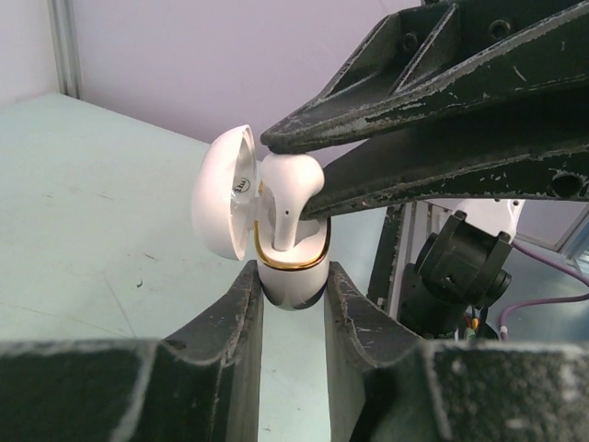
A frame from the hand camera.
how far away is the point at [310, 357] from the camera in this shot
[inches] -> ~16.5 in
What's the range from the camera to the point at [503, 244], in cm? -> ~37.8 cm
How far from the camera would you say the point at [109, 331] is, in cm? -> ~39.9 cm
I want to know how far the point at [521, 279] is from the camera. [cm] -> ~60.7 cm
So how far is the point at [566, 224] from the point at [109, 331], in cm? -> ~73.1 cm
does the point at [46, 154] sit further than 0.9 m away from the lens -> No
